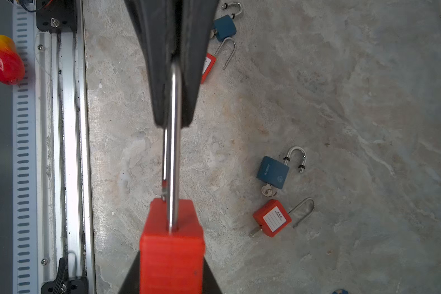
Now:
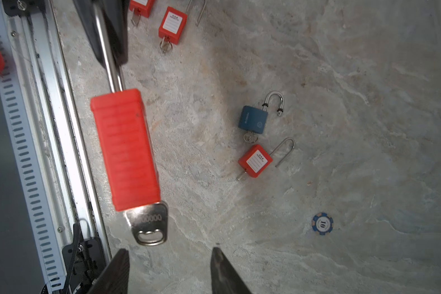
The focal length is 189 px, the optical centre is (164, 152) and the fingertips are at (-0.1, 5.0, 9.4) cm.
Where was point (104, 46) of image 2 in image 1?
[174, 111]
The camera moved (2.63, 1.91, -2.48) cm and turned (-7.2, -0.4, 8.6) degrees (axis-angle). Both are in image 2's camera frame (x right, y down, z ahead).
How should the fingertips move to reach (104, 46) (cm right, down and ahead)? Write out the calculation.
Match in image 1: (174, 111)
Lens distortion: small
With the camera's turn undone = (174, 111) rotated by (7.2, 0.4, -8.6) degrees = (167, 84)
Shift in x = 167 - 104 = 63 px
Pixels from centre = 167 - 164 = 3 px
Depth = (focal length * move right - pixels from centre * move ahead) / shift = (189 * 2.63 - 3 * (-2.48)) / 63 = (497.07 - (-7.44)) / 63 = 504.51 / 63 = 8.0 cm
Right of the camera: about -2.6 cm
Down from the camera: about -4.2 cm
Offset = (right, down, depth) - fingertips = (-2.6, -4.2, 8.0) - (-0.1, 5.0, 9.4) = (-2.5, -9.2, -1.4) cm
Is that point where the fingertips would close? no
